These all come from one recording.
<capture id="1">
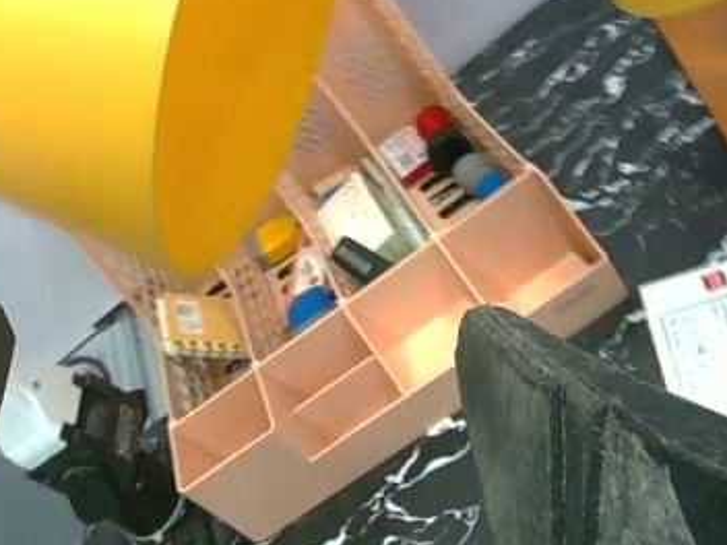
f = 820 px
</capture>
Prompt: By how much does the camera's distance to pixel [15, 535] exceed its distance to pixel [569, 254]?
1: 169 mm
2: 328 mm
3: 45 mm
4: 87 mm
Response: 1

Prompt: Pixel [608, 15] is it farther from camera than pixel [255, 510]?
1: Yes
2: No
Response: 1

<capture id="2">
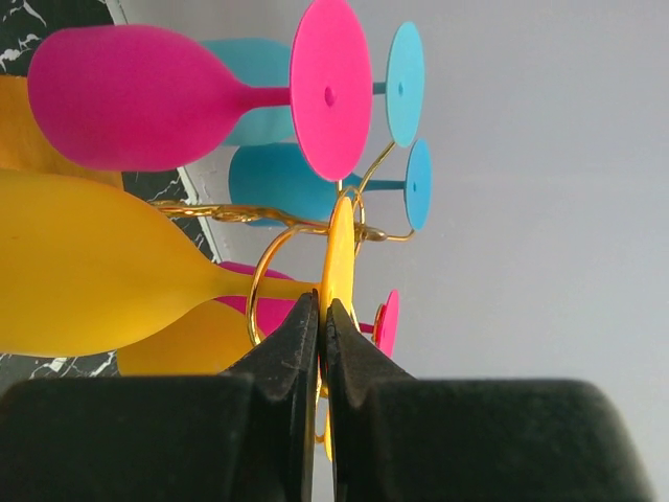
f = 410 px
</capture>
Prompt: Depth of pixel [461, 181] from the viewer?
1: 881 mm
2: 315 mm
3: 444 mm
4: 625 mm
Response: 3

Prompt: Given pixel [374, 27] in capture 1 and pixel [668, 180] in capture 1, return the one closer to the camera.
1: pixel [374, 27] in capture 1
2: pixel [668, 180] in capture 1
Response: 2

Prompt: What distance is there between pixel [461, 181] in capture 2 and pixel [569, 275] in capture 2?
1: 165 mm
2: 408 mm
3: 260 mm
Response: 1

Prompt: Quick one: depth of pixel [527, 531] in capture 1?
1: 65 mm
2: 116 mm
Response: 2

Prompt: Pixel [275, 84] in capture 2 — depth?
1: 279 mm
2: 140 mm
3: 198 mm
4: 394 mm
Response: 1

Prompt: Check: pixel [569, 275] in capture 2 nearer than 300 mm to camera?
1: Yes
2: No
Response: 2

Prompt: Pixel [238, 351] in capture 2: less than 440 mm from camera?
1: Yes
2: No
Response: 1

